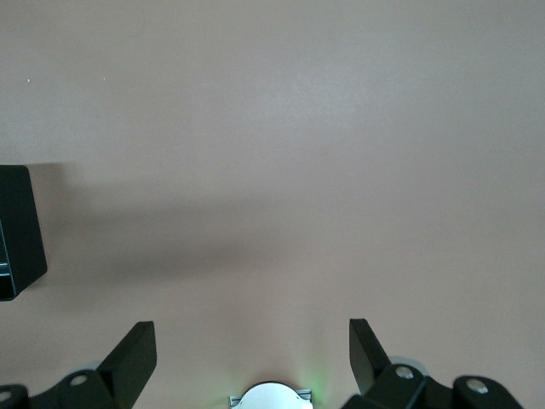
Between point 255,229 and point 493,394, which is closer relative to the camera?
point 493,394

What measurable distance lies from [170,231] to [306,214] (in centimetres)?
27.5

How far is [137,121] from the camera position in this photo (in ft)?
2.048

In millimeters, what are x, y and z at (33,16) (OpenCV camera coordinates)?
(-433, -340, 588)

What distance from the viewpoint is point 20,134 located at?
2.049 ft

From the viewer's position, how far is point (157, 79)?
611mm

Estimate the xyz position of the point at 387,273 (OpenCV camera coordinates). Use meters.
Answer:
(0.236, 0.143, 0.690)

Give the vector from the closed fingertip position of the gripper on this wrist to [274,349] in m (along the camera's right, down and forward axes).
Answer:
(0.011, 0.255, 0.555)

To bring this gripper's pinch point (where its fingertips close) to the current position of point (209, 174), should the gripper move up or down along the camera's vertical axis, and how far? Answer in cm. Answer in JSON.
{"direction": "up", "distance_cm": 12.2}

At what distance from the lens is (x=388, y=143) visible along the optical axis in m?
0.640

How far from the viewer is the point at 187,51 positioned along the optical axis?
60.3 cm

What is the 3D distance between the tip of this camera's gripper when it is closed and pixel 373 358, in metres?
0.067

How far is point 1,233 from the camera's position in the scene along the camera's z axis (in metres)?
0.537

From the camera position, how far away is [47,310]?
0.692 metres

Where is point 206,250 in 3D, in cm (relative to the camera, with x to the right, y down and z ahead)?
(-13.9, 9.0, 67.4)

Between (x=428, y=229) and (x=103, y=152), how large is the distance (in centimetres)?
66.6

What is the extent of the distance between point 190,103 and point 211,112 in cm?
4.3

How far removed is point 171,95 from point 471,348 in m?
0.826

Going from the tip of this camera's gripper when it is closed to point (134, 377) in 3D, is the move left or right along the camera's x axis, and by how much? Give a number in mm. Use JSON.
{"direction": "left", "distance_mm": 44}

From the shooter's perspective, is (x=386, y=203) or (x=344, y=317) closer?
(x=386, y=203)

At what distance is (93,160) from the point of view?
2.088 feet

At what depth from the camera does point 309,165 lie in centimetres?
64.5

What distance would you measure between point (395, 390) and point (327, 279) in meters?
0.607

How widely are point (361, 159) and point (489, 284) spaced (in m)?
0.390

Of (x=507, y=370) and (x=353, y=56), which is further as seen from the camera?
(x=507, y=370)

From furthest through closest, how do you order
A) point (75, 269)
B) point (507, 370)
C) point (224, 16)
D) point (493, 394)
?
1. point (507, 370)
2. point (75, 269)
3. point (224, 16)
4. point (493, 394)

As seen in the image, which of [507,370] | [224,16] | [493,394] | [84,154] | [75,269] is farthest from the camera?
[507,370]
